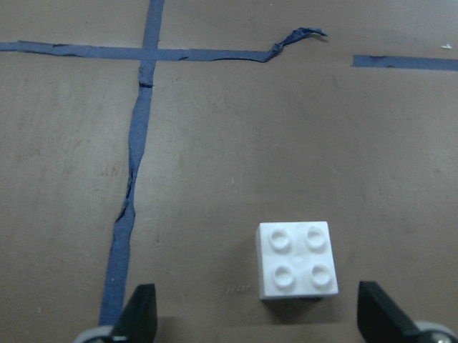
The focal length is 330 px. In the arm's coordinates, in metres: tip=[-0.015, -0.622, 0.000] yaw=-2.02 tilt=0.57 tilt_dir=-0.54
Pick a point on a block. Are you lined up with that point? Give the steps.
Block: at (295, 259)
Spot straight below the gripper: (255, 293)
Offset right in the image: about 0.015 m
Offset up in the image: about 0.011 m
Image right, in the arm's axes = (cos(yaw), sin(yaw)) = (cos(-2.02), sin(-2.02)) = (-0.434, -0.901)
Image up, in the arm's axes = (-sin(yaw), cos(yaw)) = (0.901, -0.434)
Move = offset right * image right + offset up * image up = 0.015 * (-0.434, -0.901) + 0.011 * (0.901, -0.434) = (0.003, -0.018) m
Target = tip + move = (-0.015, -0.622) + (0.003, -0.018) = (-0.012, -0.640) m
Distance to move = sqrt(0.003^2 + (-0.018)^2) = 0.018 m
Lined up (within 0.02 m)? 0.018 < 0.02, so yes
